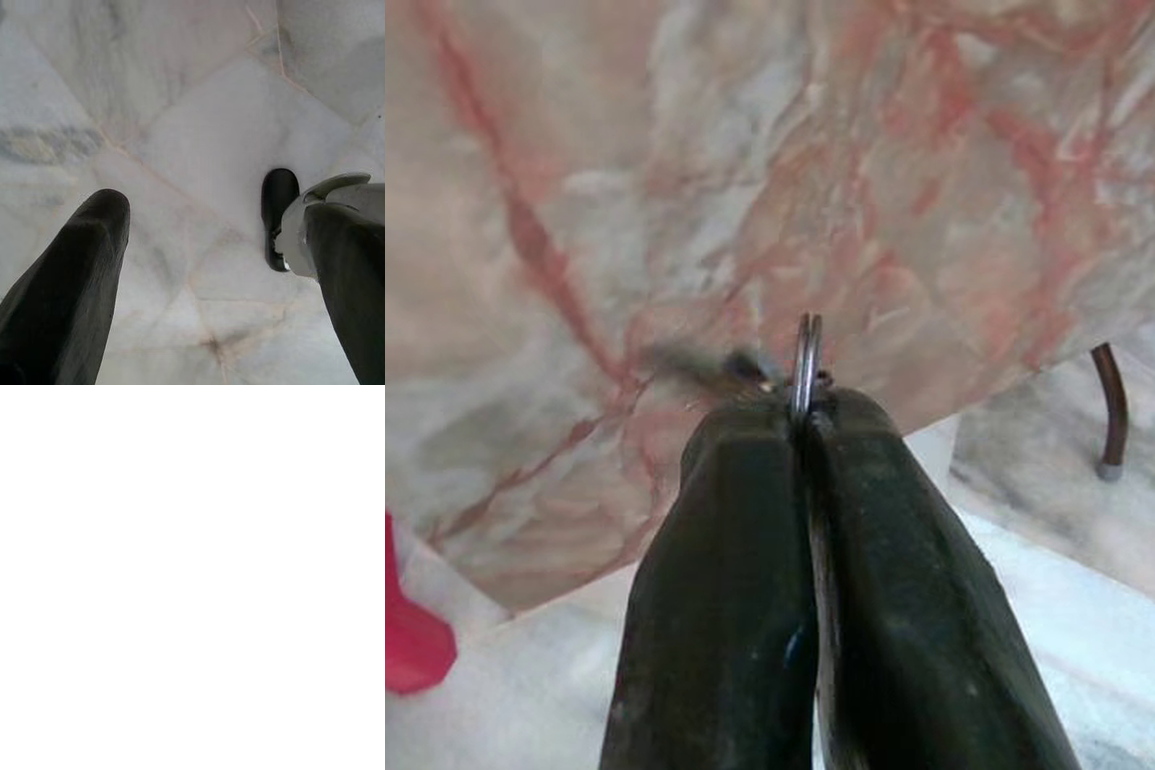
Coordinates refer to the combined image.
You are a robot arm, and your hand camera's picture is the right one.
How far does the surface at [1052, 289] lie from the point of view of this shot, in centimetres?
52.4 cm.
How far does the surface at [573, 64] lie from the point of view of this shot, in centimetres?
23.7 cm.
How far does the surface at [858, 220] lie from the point of view of this shot, in centimetres?
36.4 cm.
How far does the surface at [1097, 251] lie from the point of view of this shot, in centimetres?
51.4 cm.
